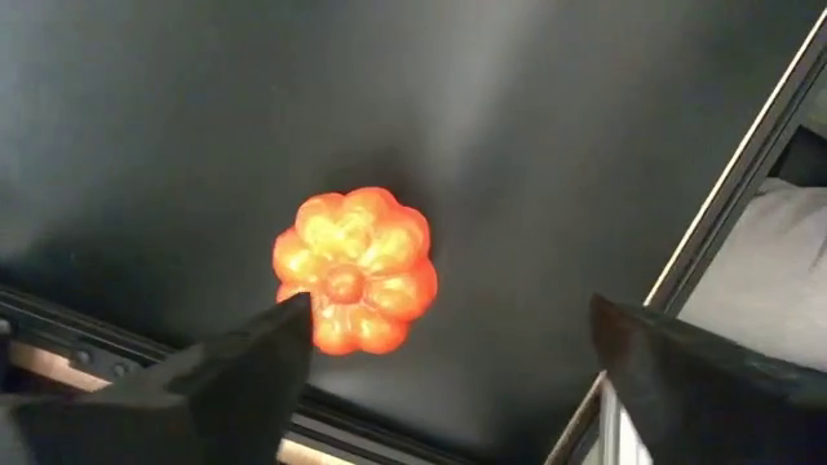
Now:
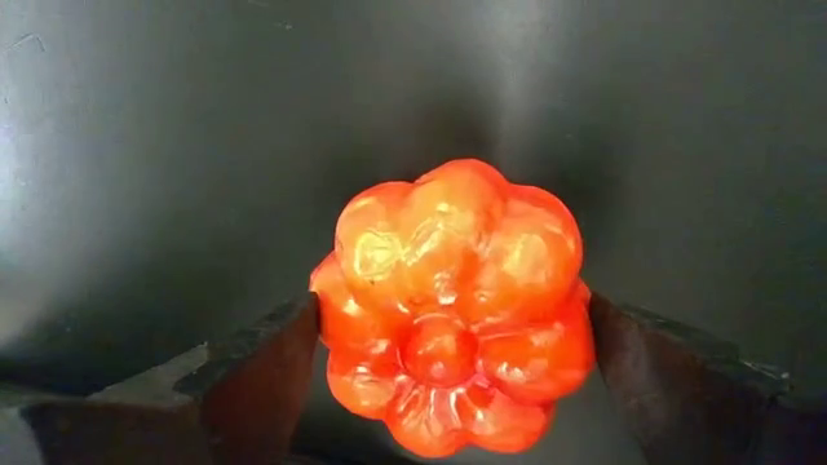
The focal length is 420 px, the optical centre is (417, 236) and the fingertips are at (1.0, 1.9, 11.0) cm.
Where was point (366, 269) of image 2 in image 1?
[311, 236]
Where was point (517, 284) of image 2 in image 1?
[391, 253]
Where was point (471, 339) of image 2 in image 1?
[362, 278]
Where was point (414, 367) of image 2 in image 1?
[329, 292]
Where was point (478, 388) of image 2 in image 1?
[363, 307]
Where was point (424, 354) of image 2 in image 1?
[336, 285]
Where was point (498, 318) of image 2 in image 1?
[379, 269]
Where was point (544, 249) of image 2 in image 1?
[407, 238]
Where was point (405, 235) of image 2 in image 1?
[335, 221]
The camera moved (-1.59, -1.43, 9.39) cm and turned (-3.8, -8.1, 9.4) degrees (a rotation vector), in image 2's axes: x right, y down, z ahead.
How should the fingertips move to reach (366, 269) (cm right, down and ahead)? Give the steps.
In image 1: (311, 236)
Lens distortion: small
With the camera's turn undone = (311, 236) rotated by (3.8, 8.1, -9.4) degrees = (371, 221)
Shift in y = 221 - 269 = -48 px
Pixels from centre = 221 - 236 = -15 px
Depth = (focal length * move down - pixels from centre * move ahead) / shift = (420 * (-1.43) - (-15) * 9.39) / (-48) = (-600.6 - (-140.85)) / (-48) = -459.75 / (-48) = 9.6 cm
Right of the camera = (x - centre x) * depth / focal length = (366 - 417) * 9.6 / 420 = -1.2 cm
Down from the camera = (y - centre y) * depth / focal length = (269 - 236) * 9.6 / 420 = 0.8 cm
From the fingertips = (right, down, depth) - fingertips = (-1.2, 0.8, 9.6) - (1.0, 1.9, 11.0) = (-2.2, -1.1, -1.4) cm
Is that point where the fingertips would close? maybe
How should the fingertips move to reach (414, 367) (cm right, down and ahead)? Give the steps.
In image 1: (329, 292)
Lens distortion: small
With the camera's turn undone = (329, 292) rotated by (3.8, 8.1, -9.4) degrees = (398, 272)
Shift in y = 272 - 367 = -95 px
Pixels from centre = 272 - 236 = 36 px
Depth = (focal length * move down - pixels from centre * move ahead) / shift = (420 * (-1.43) - 36 * 9.39) / (-95) = (-600.6 - 338.04) / (-95) = -938.64 / (-95) = 9.9 cm
Right of the camera = (x - centre x) * depth / focal length = (414 - 417) * 9.9 / 420 = -0.1 cm
Down from the camera = (y - centre y) * depth / focal length = (367 - 236) * 9.9 / 420 = 3.1 cm
From the fingertips = (right, down, depth) - fingertips = (-0.1, 3.1, 9.9) - (1.0, 1.9, 11.0) = (-1.1, 1.2, -1.1) cm
Is that point where the fingertips would close? yes
